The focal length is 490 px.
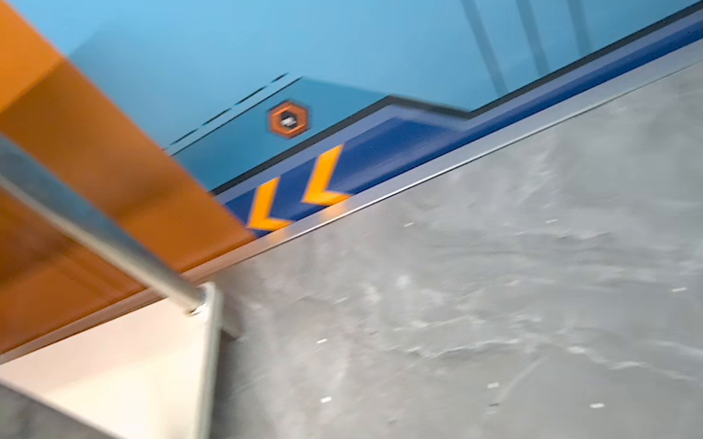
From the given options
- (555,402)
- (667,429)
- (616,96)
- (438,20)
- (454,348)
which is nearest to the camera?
(667,429)

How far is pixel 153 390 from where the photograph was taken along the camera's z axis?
448 mm

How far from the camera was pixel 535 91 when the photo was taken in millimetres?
508

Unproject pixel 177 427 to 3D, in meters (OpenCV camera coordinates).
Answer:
(-0.155, 0.172, 0.411)

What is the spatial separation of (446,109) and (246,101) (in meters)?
0.20

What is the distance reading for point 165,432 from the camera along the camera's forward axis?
41.3 cm

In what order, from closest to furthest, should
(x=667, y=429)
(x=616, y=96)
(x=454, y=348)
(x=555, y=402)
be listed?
(x=667, y=429), (x=555, y=402), (x=454, y=348), (x=616, y=96)

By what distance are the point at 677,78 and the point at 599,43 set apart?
0.07 m

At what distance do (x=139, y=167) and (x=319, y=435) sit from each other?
326 mm

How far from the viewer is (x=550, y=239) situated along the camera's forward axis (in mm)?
423

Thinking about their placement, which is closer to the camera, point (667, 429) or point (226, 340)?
point (667, 429)

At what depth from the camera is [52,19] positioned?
1.279 ft

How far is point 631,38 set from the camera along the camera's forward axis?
479mm

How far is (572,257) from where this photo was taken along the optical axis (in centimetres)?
40.8

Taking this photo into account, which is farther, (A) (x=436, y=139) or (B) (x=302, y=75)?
(A) (x=436, y=139)

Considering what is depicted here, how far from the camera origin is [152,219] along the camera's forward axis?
585mm

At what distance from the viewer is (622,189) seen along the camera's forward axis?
42.0 centimetres

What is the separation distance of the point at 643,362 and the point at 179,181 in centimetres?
44.6

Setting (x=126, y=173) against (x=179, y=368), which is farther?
(x=126, y=173)

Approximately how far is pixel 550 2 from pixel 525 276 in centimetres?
21.5

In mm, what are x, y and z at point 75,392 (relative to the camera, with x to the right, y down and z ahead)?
(-309, 182, 500)

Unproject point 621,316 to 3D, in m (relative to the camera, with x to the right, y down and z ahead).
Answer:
(0.178, 0.062, 0.371)

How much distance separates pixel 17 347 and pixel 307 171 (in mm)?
649
